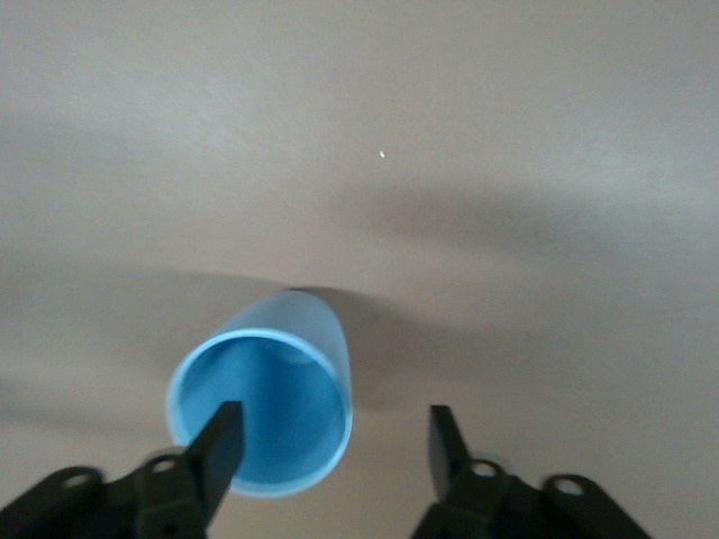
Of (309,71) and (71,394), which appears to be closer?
(309,71)

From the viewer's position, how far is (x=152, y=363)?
0.30 meters

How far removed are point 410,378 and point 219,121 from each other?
205mm

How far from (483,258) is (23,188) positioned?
0.29 m

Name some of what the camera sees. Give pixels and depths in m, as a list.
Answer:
- cup [270,396]: 0.255 m

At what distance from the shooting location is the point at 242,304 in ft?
0.94

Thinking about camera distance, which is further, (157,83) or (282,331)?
(157,83)

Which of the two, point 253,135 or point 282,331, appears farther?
point 253,135

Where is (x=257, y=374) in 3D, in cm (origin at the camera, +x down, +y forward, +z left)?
(6.1, 26.4, 6.4)

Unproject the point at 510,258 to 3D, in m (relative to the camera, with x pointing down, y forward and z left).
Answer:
(-0.010, 0.279, -0.095)

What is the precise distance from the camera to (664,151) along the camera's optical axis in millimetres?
262

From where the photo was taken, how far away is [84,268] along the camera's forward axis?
280mm

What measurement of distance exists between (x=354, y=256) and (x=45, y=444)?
0.26 metres

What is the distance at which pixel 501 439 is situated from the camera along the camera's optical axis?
12.24 inches

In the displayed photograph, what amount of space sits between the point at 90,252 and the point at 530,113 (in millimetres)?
287

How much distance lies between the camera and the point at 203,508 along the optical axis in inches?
4.65

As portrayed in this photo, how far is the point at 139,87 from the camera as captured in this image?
0.830 feet

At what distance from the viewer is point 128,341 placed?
0.29m
